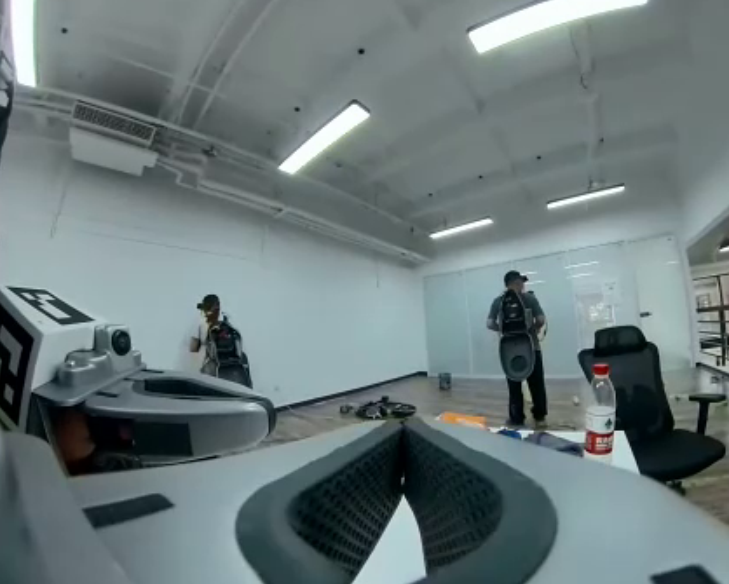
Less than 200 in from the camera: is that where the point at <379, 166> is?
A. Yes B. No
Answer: A.
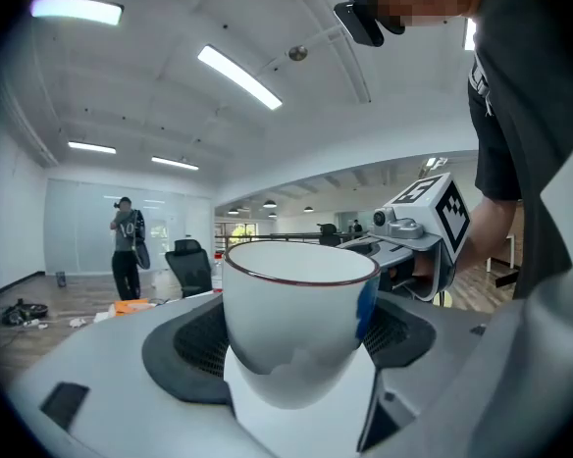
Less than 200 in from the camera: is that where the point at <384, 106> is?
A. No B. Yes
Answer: B.
